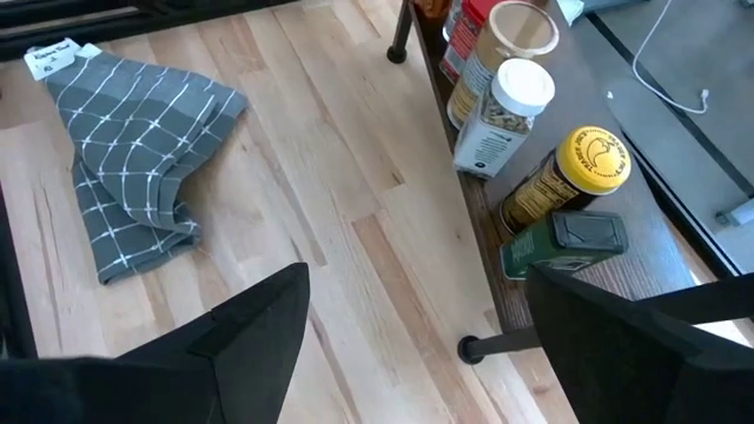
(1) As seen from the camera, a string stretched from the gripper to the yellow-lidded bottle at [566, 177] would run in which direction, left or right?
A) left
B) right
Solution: B
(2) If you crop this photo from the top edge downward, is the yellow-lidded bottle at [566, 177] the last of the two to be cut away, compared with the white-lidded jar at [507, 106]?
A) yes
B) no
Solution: A
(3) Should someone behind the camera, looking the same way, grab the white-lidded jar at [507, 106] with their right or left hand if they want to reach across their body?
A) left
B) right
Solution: A
